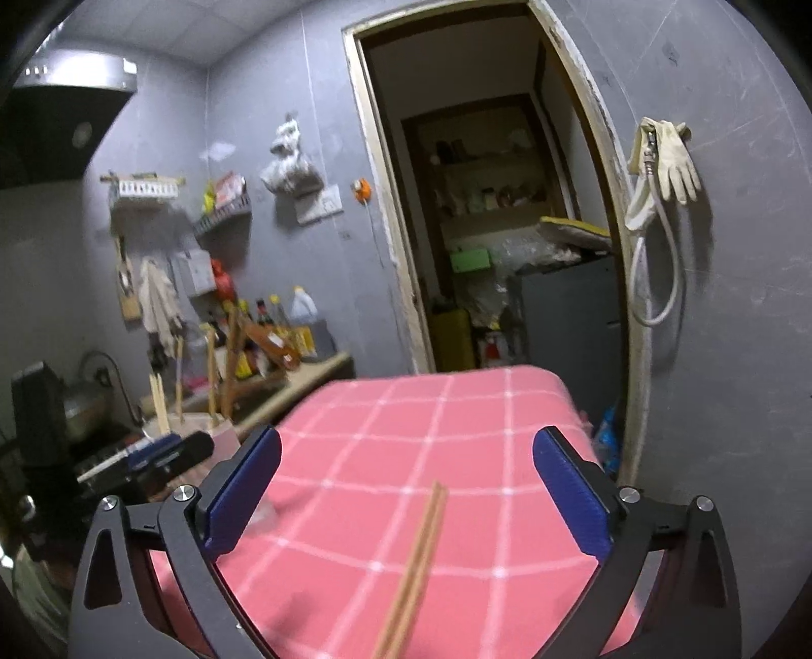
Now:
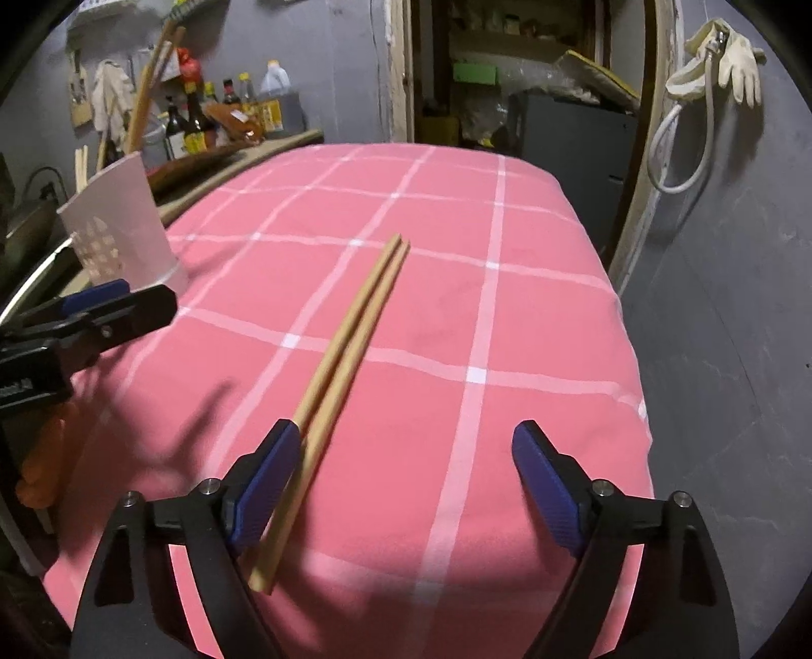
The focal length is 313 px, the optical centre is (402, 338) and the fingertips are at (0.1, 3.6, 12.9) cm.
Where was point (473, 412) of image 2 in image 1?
[500, 594]
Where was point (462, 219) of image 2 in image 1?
[482, 454]
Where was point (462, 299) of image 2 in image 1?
[487, 522]
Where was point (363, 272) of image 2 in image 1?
[418, 516]
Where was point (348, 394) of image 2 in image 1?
[421, 600]
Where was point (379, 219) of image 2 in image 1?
[421, 466]
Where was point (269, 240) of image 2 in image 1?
[340, 487]
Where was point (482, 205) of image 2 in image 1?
[495, 436]
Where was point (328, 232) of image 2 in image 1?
[384, 481]
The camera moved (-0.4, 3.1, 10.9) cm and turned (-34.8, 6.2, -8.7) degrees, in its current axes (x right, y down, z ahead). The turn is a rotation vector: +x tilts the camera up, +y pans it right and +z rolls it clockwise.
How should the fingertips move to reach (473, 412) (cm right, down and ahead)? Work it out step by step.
Same point in image 1: (500, 594)
Lens distortion: too large to triangulate
Depth by eye ≈ 13.5 cm
Right of the camera ≈ 3.2 cm
Down from the camera ≈ 3.3 cm
From the fingertips = (right, down, depth) − fingertips = (3.2, 3.3, 13.5) − (0.1, 3.6, 12.9) = (3.1, -0.3, 0.6) cm
Is that point where the fingertips would close? maybe
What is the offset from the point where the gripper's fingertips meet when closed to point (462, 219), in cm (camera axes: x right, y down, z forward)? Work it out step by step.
Same point in image 1: (482, 454)
Lens distortion: too large to triangulate
Depth by eye ≈ 26.2 cm
Right of the camera ≈ 5.3 cm
Down from the camera ≈ -10.6 cm
From the fingertips = (right, down, depth) − fingertips = (5.3, -10.6, 26.2) − (0.1, 3.6, 12.9) = (5.2, -14.2, 13.3) cm
Is that point where the fingertips would close? no
